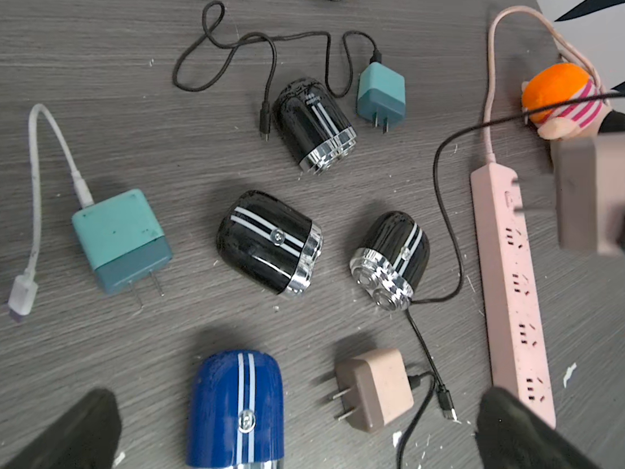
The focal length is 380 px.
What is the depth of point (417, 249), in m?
0.30
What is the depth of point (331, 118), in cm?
30.2
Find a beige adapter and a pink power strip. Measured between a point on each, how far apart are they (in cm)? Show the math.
Beige adapter: at (372, 394), depth: about 25.8 cm
Pink power strip: at (512, 309), depth: about 34.5 cm
Gap in the image plane: about 14.8 cm
Depth gap = 34.5 - 25.8 = 8.7 cm
Distance = sqrt(gap in the image plane^2 + depth gap^2) = sqrt(14.8^2 + 8.7^2) = 17.2 cm
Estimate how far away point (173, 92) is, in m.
0.28
